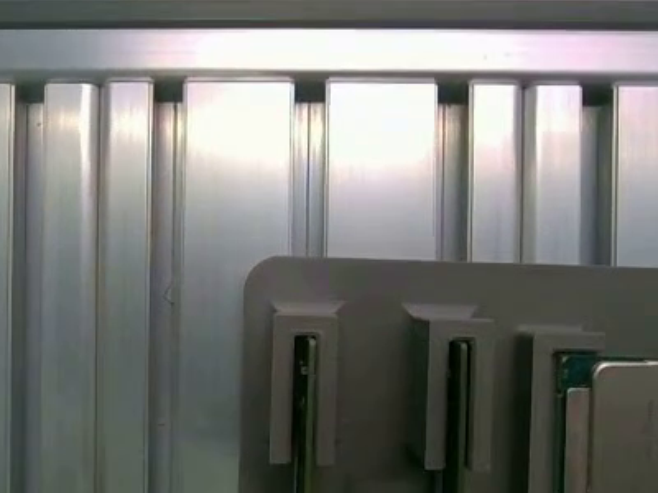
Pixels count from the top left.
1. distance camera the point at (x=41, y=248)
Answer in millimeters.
I'd say 178 mm.
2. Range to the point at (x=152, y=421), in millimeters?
Its depth is about 174 mm.
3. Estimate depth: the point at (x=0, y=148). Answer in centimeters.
18 cm from the camera.
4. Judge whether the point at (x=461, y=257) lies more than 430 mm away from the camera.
No
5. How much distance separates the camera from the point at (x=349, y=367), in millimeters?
171 mm.
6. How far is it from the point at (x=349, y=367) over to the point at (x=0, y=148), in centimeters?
12 cm or so.
